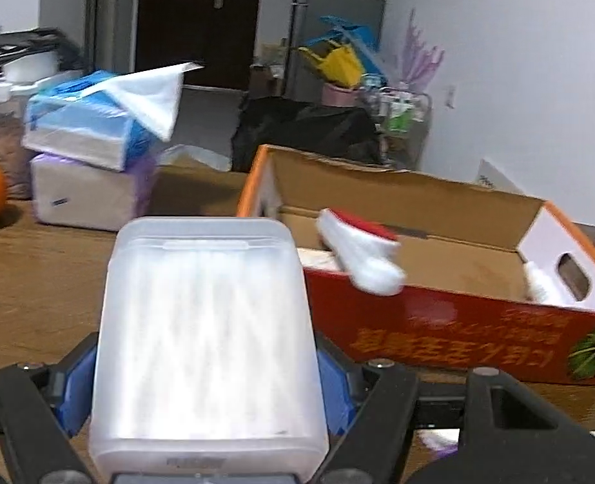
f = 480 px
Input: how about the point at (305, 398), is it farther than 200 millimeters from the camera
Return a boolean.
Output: false
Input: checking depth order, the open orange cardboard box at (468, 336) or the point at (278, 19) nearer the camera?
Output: open orange cardboard box at (468, 336)
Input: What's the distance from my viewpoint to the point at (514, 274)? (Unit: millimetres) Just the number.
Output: 479
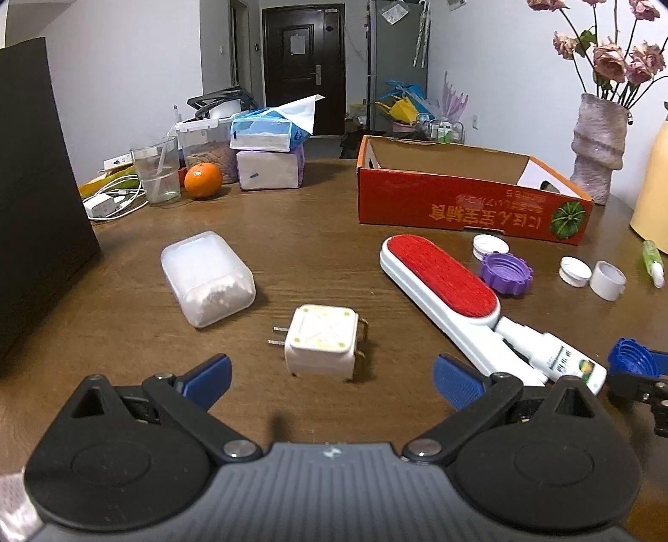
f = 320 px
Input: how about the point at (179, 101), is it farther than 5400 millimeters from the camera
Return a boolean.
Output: false
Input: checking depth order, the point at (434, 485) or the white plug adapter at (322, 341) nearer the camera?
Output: point at (434, 485)
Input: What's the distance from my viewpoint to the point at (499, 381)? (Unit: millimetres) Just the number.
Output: 91
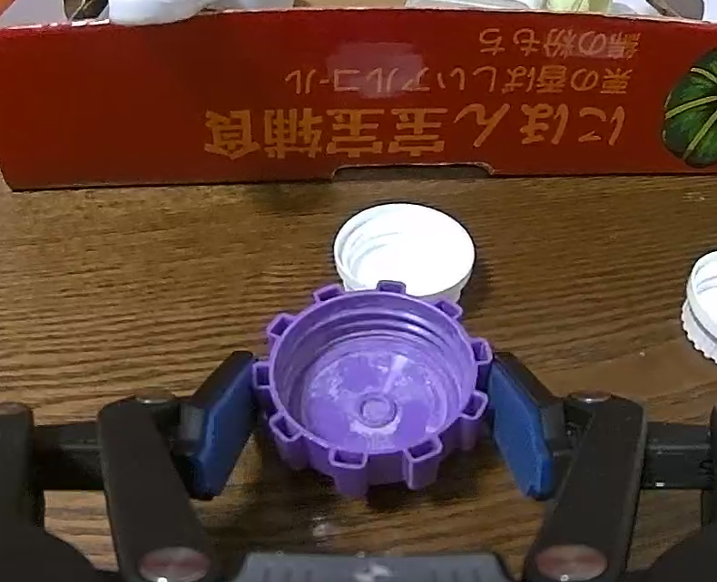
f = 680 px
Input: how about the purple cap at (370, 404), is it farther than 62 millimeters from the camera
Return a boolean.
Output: true
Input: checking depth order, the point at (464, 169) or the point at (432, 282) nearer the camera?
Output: point at (432, 282)
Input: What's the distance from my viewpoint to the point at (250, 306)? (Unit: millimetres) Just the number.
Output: 205
